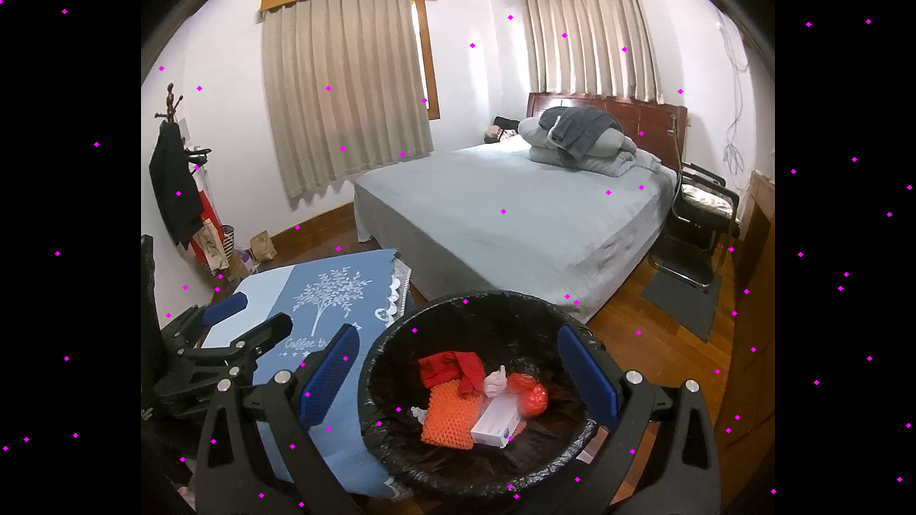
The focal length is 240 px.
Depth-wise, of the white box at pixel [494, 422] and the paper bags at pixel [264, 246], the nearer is the white box.
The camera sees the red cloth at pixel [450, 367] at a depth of 16 in.
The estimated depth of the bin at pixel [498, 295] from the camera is 16 in.
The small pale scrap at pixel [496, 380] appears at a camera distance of 15 in.
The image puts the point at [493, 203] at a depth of 36 in.
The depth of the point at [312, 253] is 69 in.
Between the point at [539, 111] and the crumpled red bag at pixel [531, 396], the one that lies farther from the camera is the point at [539, 111].
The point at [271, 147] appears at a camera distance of 58 in.
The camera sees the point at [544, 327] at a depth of 15 in.
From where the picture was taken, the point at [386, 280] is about 20 in away.
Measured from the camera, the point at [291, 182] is 67 in away.
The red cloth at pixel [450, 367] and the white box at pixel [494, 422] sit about 5 in from each other.
